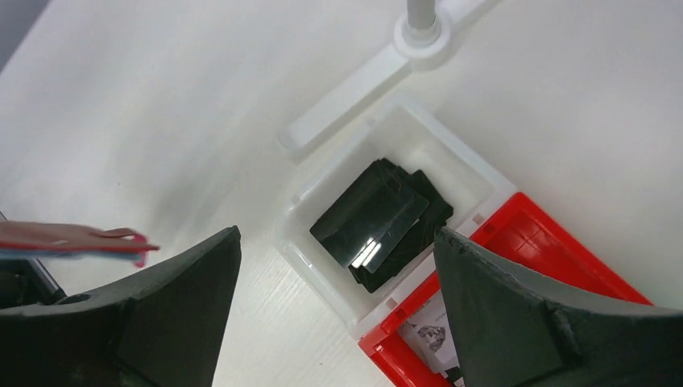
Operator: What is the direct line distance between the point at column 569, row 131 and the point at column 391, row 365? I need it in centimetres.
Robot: roughly 26.0 cm
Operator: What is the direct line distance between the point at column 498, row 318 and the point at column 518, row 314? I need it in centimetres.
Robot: roughly 1.1 cm
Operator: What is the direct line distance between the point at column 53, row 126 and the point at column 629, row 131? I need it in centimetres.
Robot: roughly 67.4 cm
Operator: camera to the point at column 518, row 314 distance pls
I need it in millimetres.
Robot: roughly 80 mm
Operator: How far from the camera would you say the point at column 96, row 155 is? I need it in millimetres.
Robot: roughly 451 mm
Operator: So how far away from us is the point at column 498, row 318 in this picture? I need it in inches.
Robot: roughly 3.5 in
